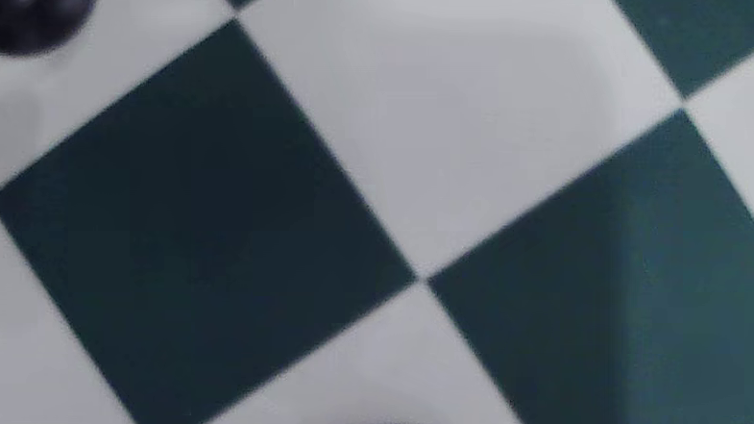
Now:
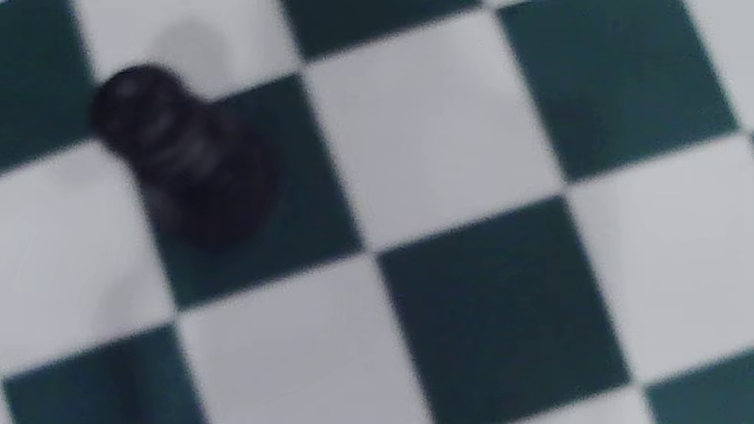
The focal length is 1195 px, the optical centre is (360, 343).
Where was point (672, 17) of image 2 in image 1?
[258, 114]
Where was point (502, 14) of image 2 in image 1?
out of view
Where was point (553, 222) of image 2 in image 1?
out of view
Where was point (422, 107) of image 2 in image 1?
out of view
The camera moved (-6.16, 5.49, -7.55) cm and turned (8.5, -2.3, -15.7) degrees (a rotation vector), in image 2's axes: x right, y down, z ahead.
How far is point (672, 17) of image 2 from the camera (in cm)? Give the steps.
In image 1: (258, 114)
Lens distortion: too large to triangulate
Estimated depth ≈ 21.4 cm
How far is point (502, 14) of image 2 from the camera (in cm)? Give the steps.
In image 1: out of view, so can't triangulate
Estimated depth ≈ 21.7 cm
